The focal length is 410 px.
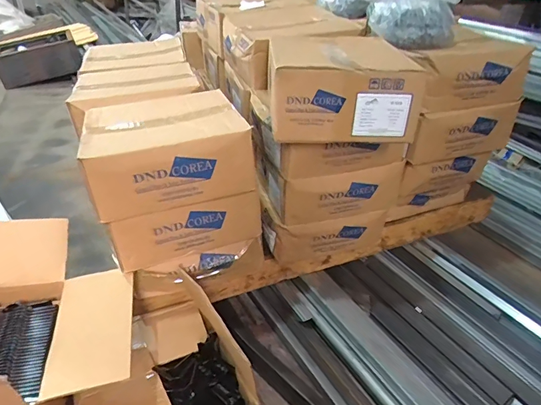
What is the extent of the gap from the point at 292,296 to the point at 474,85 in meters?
0.69

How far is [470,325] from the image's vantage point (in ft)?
3.41

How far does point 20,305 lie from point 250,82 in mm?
717

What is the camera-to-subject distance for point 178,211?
0.80m

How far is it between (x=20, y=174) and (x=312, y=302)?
1.31 m

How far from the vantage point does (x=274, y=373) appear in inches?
36.19

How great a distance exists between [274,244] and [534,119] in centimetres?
178.5

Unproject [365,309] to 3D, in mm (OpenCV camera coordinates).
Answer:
(248, 279, 1059)

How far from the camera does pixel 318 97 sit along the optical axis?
732 mm

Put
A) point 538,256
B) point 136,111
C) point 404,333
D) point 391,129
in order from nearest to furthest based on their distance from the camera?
point 391,129 → point 136,111 → point 404,333 → point 538,256

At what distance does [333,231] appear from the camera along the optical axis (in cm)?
101.2

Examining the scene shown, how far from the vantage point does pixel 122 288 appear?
0.81m

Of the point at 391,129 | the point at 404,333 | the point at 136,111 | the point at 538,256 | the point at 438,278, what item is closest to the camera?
the point at 391,129

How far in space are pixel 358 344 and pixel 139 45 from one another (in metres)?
1.15

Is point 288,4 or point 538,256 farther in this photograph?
point 538,256

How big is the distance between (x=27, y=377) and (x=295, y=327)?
0.59 meters

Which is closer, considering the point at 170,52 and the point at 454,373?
the point at 454,373

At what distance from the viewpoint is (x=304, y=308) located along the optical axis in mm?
1054

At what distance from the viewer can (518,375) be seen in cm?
92.6

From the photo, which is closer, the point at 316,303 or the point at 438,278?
the point at 316,303

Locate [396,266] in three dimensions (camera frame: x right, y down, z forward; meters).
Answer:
(0.369, 0.187, 1.192)

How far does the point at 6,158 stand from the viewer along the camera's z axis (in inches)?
67.14

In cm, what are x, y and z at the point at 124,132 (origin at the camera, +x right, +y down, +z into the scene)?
(-28.4, -13.7, 79.0)
